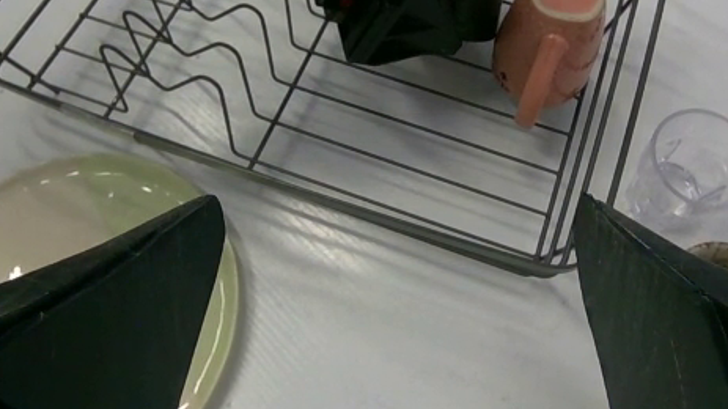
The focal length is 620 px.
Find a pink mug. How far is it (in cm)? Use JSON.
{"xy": [551, 35], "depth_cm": 35.7}
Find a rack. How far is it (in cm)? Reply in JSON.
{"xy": [219, 66], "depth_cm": 45.5}
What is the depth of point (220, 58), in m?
0.458
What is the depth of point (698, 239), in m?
0.411
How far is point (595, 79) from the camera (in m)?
0.461
